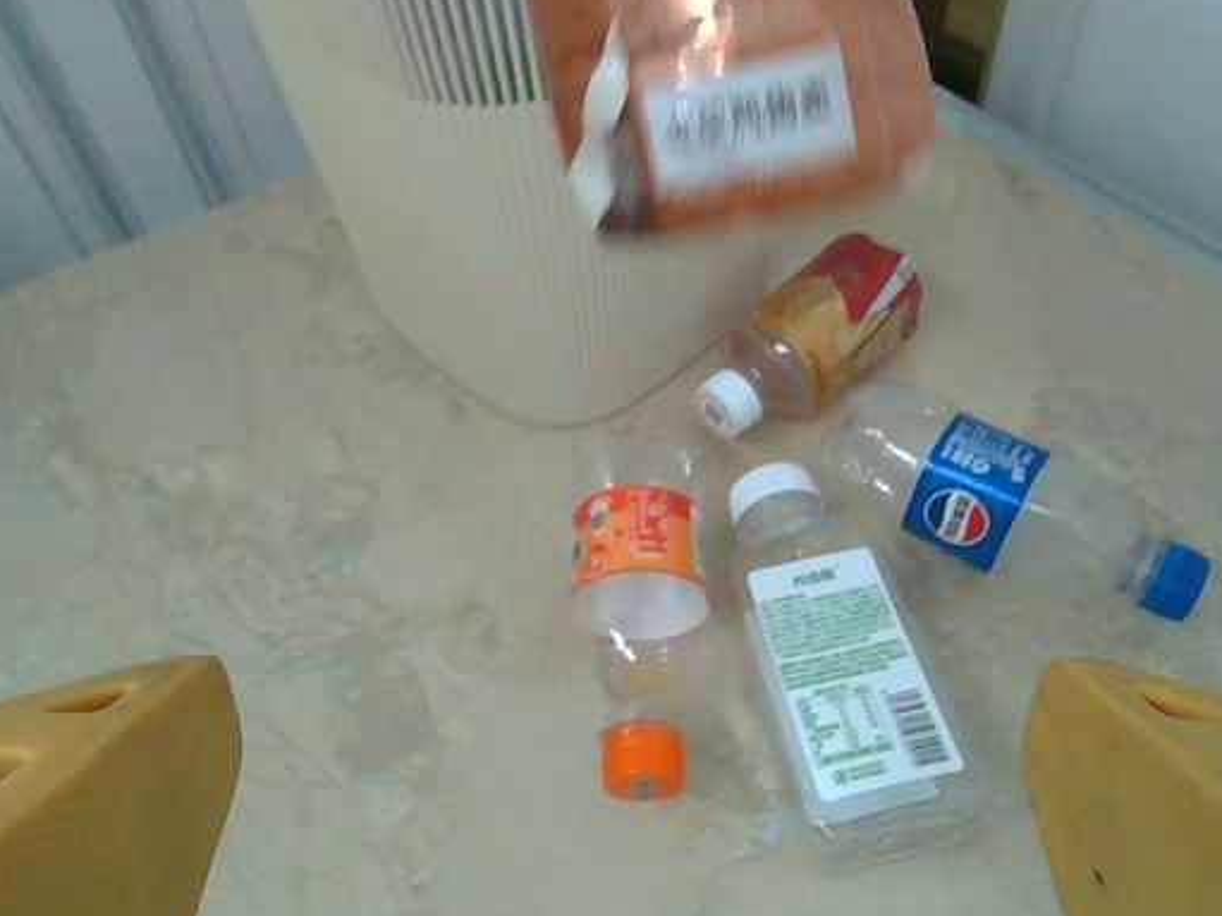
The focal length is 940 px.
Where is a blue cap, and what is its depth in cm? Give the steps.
Location: (1180, 577)
Edges: (1158, 615), (1191, 549)
Size in pixels = sqrt((1191 - 1158)**2 + (615 - 549)**2) = 74 px
Actual size ~ 2.9 cm
Depth = focal length * actual size / size in pixels = 940 * 2.9 / 74 = 36.8 cm
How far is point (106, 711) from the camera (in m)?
0.079
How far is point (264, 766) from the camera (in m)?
0.383
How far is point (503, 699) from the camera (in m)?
0.396
